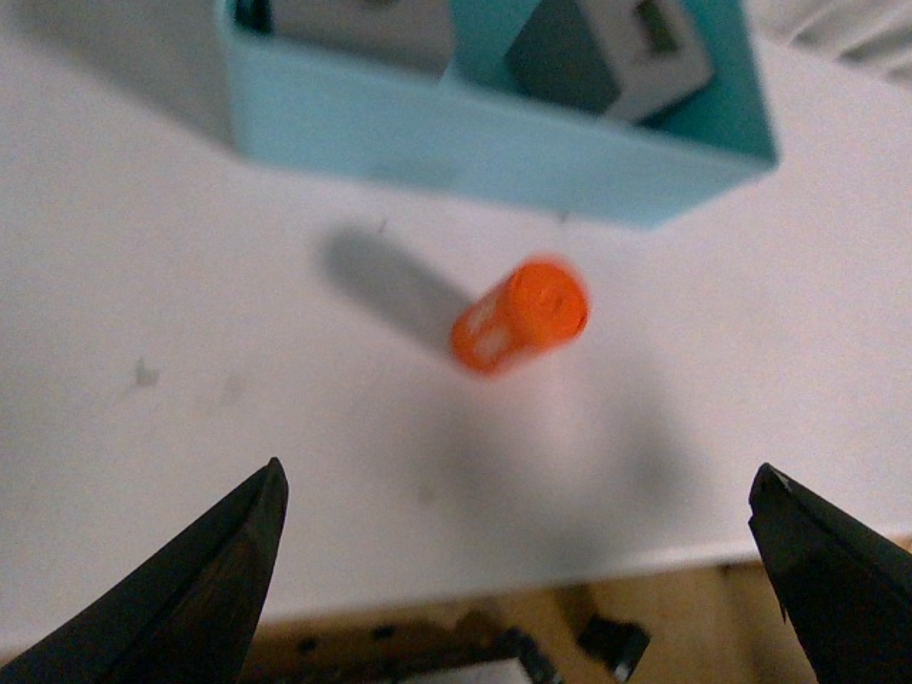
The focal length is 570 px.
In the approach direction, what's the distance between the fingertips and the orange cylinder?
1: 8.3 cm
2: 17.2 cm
2
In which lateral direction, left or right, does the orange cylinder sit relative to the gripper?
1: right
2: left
1
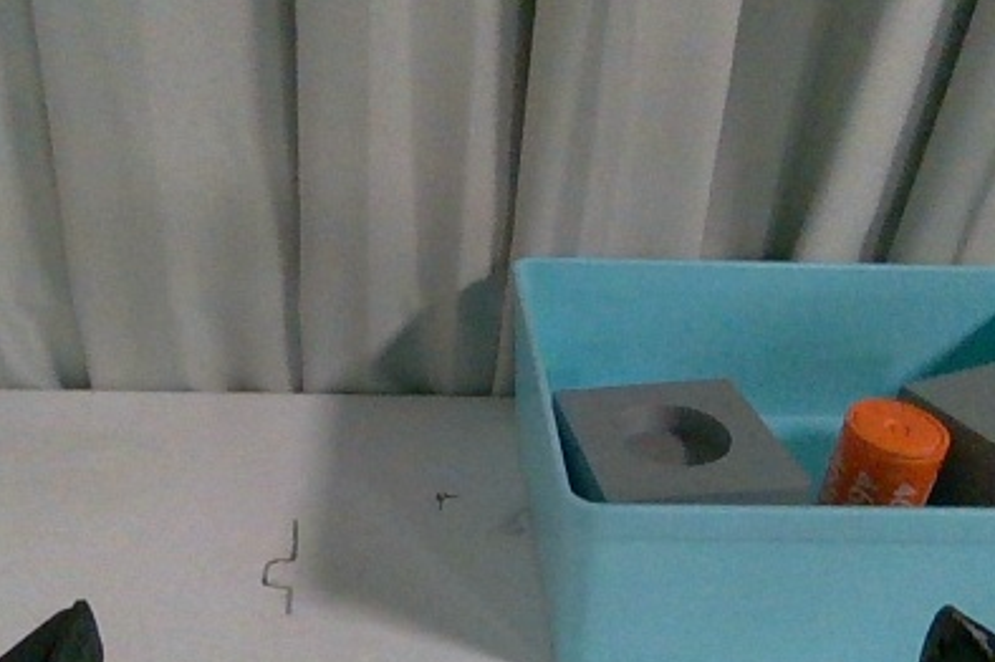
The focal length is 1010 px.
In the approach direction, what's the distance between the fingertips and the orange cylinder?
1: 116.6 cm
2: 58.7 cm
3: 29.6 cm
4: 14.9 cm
3
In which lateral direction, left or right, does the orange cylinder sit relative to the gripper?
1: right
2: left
1
